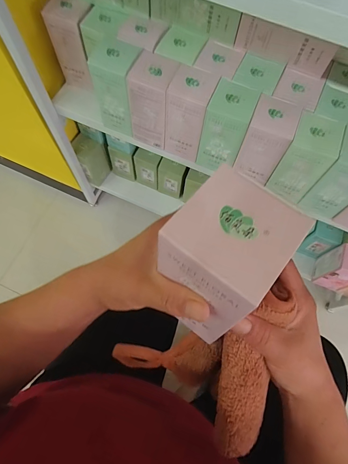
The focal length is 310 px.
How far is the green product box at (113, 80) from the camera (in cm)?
51.4
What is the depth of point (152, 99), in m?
0.477
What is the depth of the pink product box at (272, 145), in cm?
47.8
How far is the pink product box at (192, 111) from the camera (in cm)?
50.1
